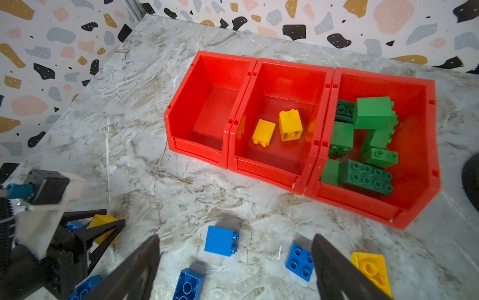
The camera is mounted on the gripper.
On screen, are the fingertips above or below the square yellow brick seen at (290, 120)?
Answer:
below
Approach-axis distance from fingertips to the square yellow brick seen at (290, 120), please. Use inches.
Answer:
about 8.3 in
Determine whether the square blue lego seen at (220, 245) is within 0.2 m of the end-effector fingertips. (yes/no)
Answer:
yes
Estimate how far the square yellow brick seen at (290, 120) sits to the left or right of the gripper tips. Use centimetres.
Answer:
right by 9.5 cm
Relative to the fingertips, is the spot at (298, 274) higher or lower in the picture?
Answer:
lower
